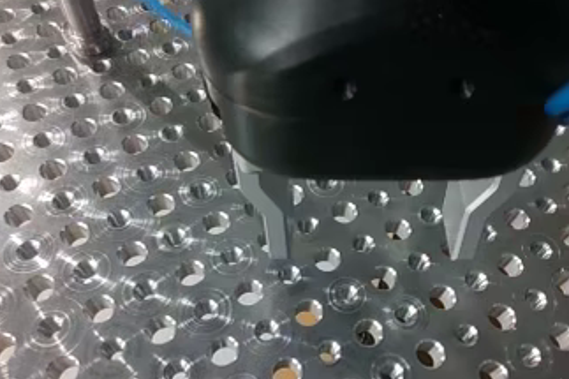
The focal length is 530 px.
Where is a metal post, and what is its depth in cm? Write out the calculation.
Pixel: (88, 37)
Edge pixels: (67, 26), (99, 18)
Span in pixels = √((99 − 67)² + (26 − 18)²) = 33 px
True span ≈ 1.2 cm
Distance = focal length × true span ÷ span in pixels = 530 × 1.2 ÷ 33 = 19.3 cm
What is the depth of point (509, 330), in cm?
17.4
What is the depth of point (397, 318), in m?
0.173
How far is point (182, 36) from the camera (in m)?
0.227
